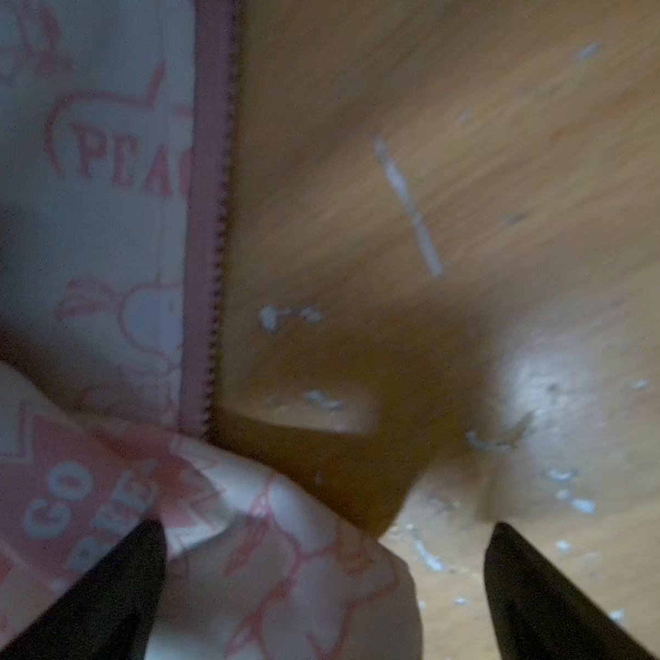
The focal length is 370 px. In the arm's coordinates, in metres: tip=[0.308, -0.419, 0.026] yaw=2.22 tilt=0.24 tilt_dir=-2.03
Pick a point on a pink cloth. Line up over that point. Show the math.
Pink cloth: pixel (0, 120)
Spot straight below the gripper: (317, 551)
Gap right in the picture ≈ -0.066 m
Gap up in the picture ≈ 0.095 m
Picture right, in the arm's axes = (cos(yaw), sin(yaw)) = (cos(2.22), sin(2.22)) = (-0.605, 0.797)
Picture up, in the arm's axes = (-sin(yaw), cos(yaw)) = (-0.797, -0.605)
Move = gap right × picture right + gap up × picture up = -0.066 × (-0.605, 0.797) + 0.095 × (-0.797, -0.605) = (-0.036, -0.110) m
New position = tip + move = (0.308, -0.419) + (-0.036, -0.110) = (0.272, -0.529) m
Distance to move = √((-0.036)² + (-0.110)²) = 0.116 m
Lined up before the move (within 0.02 m)? 0.116 ≥ 0.02, so no
